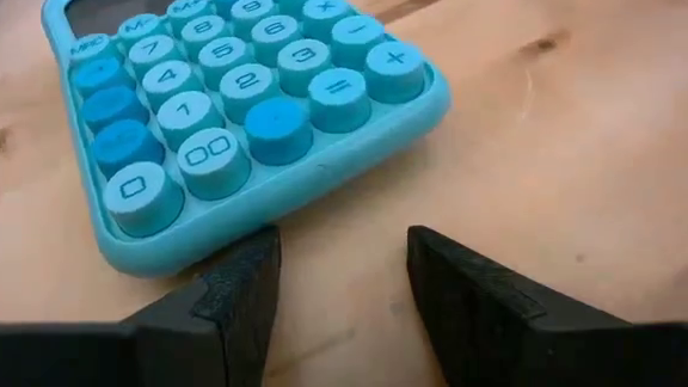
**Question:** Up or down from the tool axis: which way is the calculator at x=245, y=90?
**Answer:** up

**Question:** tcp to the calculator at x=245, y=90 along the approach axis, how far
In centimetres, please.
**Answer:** 0.9

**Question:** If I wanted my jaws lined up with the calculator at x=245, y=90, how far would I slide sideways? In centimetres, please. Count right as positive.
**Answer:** -2.8

